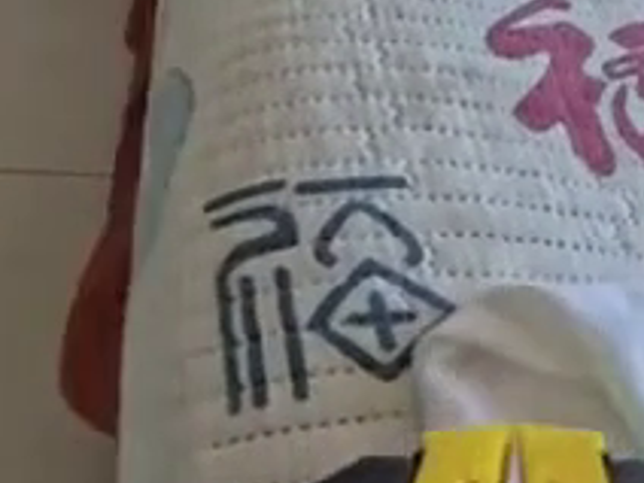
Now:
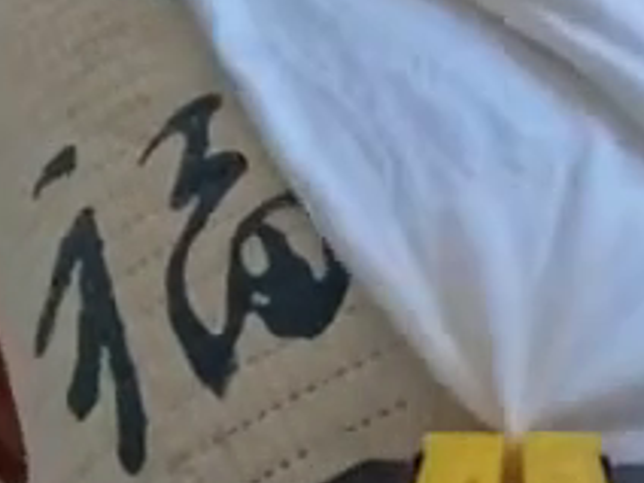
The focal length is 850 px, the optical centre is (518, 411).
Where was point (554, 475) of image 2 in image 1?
moved
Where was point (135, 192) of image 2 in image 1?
out of view
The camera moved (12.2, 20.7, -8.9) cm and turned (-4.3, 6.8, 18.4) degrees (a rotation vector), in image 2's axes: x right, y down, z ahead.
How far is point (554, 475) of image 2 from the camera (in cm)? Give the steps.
Same point in image 1: it moved, so can't triangulate
Depth ≈ 11.3 cm
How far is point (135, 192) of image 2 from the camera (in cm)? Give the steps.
Same point in image 1: out of view, so can't triangulate
Depth ≈ 23.2 cm
